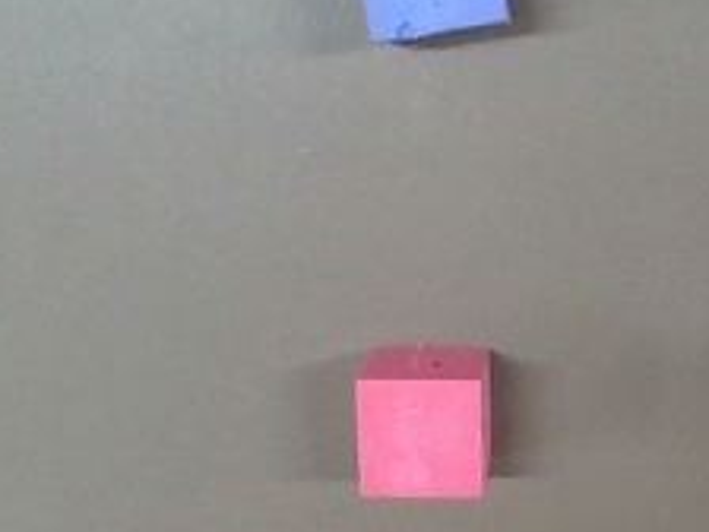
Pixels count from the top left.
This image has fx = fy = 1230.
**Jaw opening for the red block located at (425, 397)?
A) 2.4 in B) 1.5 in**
A

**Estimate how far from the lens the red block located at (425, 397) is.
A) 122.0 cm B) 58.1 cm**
B

